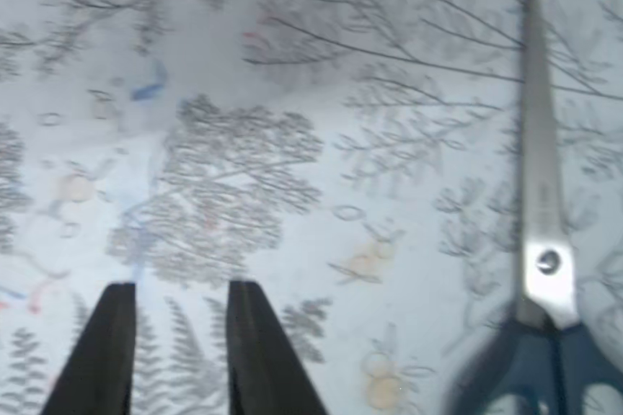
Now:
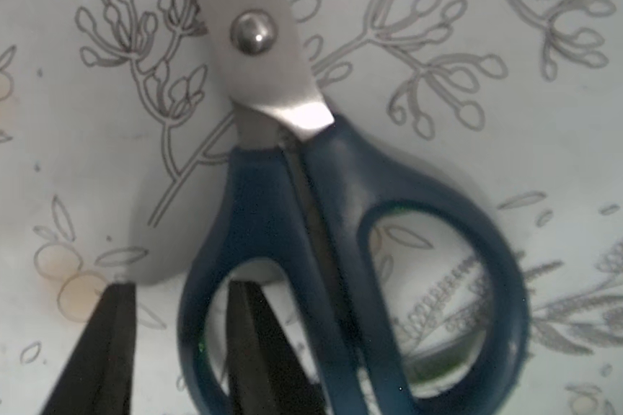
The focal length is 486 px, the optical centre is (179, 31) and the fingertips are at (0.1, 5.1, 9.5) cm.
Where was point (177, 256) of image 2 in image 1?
[451, 379]
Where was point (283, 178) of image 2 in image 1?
[550, 350]
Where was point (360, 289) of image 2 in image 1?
out of view
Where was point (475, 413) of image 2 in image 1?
out of view
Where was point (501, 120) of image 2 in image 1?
out of view
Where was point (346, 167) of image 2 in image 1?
[583, 352]
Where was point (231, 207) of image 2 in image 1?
[505, 358]
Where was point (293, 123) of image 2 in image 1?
[555, 317]
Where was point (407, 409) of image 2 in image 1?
out of view
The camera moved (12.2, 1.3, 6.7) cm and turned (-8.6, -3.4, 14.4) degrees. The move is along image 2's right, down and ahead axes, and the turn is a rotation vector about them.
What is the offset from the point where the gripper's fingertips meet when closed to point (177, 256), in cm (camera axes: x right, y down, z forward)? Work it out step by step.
Same point in image 1: (451, 379)
Lens distortion: small
Corrected for the turn = (451, 379) rotated by (8.6, 3.4, -14.4) degrees = (533, 214)
Parallax in x = 533 - 177 = 356 px
Pixels from centre = 533 - 179 = 354 px
Depth = (focal length * move right - pixels from centre * move ahead) / parallax = (486 * 12.2 - 354 * 6.7) / 356 = (5929.2 - 2371.8) / 356 = 3557.4 / 356 = 10.0 cm
Right of the camera ≈ -0.1 cm
Down from the camera ≈ 4.3 cm
From the fingertips = (right, down, depth) - fingertips = (-0.1, 4.3, 10.0) - (0.1, 5.1, 9.5) = (-0.2, -0.8, 0.5) cm
Between the fingers? maybe
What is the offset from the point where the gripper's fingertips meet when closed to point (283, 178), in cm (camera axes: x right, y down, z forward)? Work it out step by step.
Same point in image 1: (550, 350)
Lens distortion: small
Corrected for the turn = (550, 350) rotated by (8.6, 3.4, -14.4) degrees = (628, 168)
Parallax in x = 628 - 283 = 345 px
Pixels from centre = 628 - 179 = 449 px
Depth = (focal length * move right - pixels from centre * move ahead) / parallax = (486 * 12.2 - 449 * 6.7) / 345 = (5929.2 - 3008.3) / 345 = 2920.9 / 345 = 8.5 cm
Right of the camera ≈ 1.8 cm
Down from the camera ≈ 2.4 cm
From the fingertips = (right, down, depth) - fingertips = (1.8, 2.4, 8.5) - (0.1, 5.1, 9.5) = (1.7, -2.7, -1.0) cm
Between the fingers? no
